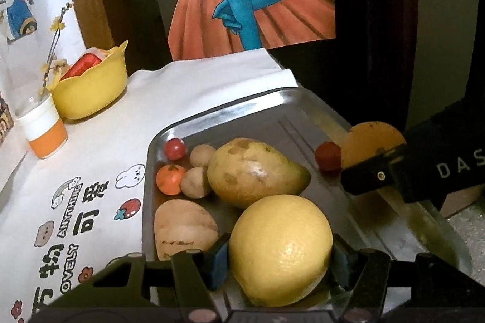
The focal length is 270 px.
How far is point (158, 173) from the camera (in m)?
0.225
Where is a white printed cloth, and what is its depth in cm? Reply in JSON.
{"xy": [81, 184], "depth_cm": 26.5}
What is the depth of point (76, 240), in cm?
19.8
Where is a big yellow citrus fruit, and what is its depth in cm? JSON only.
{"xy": [281, 248], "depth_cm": 11.5}
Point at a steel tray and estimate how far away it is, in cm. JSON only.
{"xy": [220, 116], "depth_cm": 31.5}
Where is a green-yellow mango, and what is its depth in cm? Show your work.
Pixel: (252, 171)
Opposite edges: (236, 207), (274, 148)
Span in the image = √((274 − 236)² + (207 − 148)²) = 70 px
True span ≈ 5.0 cm
Distance = focal length × true span ÷ span in the image = 270 × 5.0 ÷ 70 = 19.3 cm
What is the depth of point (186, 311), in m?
0.060
